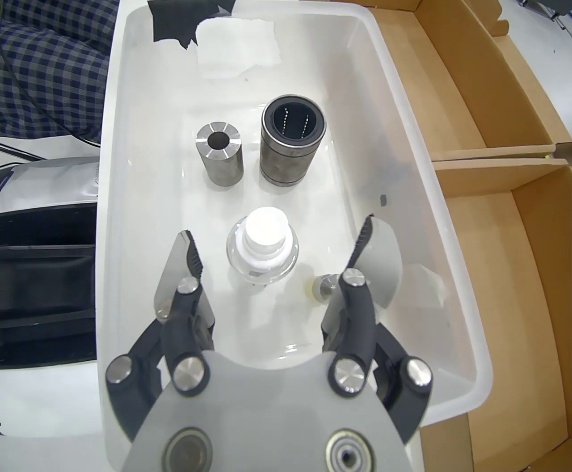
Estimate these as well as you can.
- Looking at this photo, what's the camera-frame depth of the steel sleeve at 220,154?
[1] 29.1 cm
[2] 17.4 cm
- [2] 17.4 cm
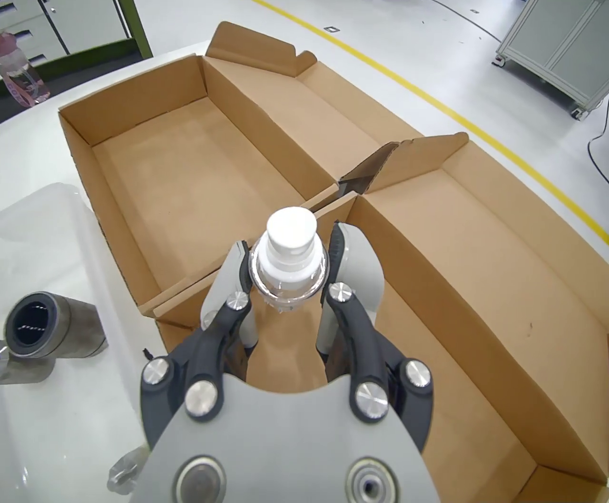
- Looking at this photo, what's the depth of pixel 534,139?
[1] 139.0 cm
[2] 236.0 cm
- [1] 139.0 cm
